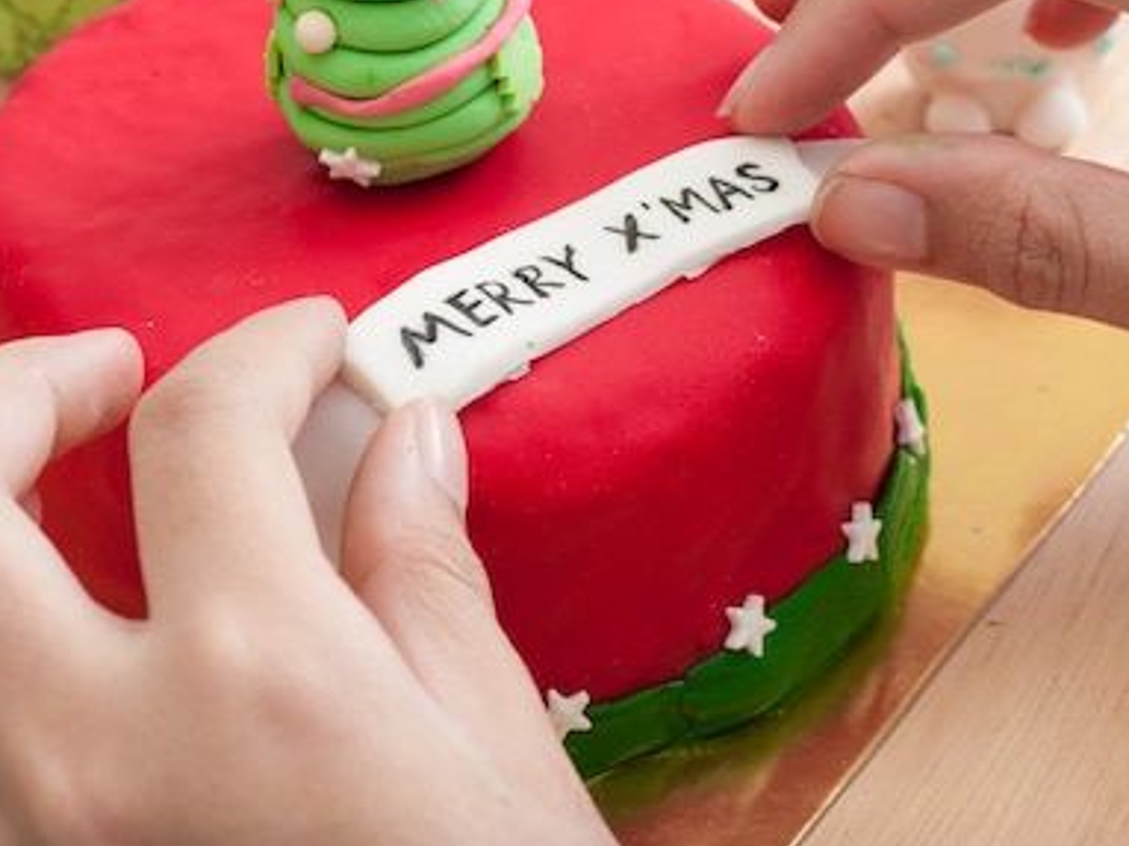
Not the length, the width: how wide is the white figurine at pixel (1003,78)? Answer: 3.0 cm
Based on this photo, what's the distance between the white figurine at pixel (1003,78) and the white fondant plaque at pixel (579,266)? Answer: 14.0 cm
